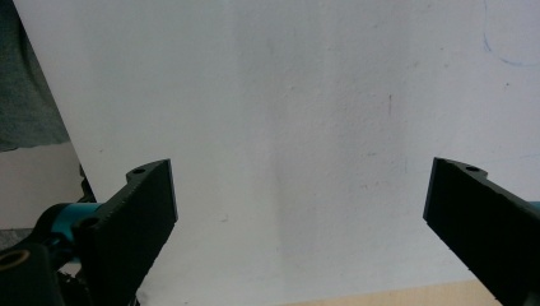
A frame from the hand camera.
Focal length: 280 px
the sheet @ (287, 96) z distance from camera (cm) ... 19.6
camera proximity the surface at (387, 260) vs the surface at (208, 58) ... surface at (208, 58)
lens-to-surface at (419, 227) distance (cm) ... 23.6
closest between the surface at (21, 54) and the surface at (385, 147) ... surface at (385, 147)
